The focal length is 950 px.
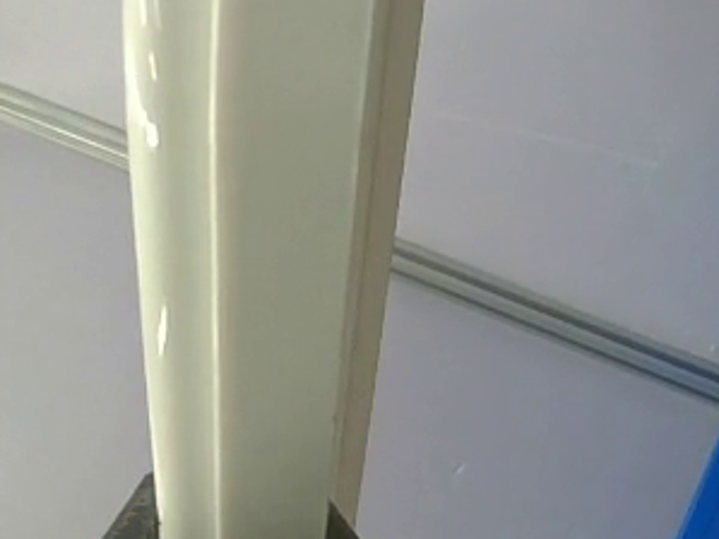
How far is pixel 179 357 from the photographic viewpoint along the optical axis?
78 millimetres

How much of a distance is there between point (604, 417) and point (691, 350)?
115mm

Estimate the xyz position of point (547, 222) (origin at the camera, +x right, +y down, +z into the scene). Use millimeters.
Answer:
(174, -42, 926)

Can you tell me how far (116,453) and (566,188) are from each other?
1.578 ft

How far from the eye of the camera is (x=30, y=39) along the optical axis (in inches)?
39.06

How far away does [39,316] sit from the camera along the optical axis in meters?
0.943

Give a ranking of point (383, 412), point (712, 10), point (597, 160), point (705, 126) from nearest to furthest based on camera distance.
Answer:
point (712, 10) < point (705, 126) < point (597, 160) < point (383, 412)

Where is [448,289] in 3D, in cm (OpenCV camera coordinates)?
(9.1, 2.3, 101.1)

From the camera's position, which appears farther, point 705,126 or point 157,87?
point 705,126

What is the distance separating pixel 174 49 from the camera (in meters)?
0.066

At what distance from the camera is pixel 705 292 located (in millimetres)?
924

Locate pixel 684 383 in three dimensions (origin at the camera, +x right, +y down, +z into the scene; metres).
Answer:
(0.327, 0.118, 0.990)

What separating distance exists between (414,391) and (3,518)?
0.418 m

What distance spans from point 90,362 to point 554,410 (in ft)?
1.538

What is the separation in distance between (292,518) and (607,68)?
2.422ft

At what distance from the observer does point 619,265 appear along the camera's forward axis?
936 millimetres

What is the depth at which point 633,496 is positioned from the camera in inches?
36.26

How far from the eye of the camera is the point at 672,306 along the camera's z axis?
3.128 feet

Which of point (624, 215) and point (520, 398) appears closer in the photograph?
point (624, 215)

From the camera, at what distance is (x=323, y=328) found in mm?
74

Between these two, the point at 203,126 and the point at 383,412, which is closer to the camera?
the point at 203,126

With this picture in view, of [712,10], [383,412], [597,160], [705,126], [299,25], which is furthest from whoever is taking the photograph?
[383,412]

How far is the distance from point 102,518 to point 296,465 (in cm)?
81.6
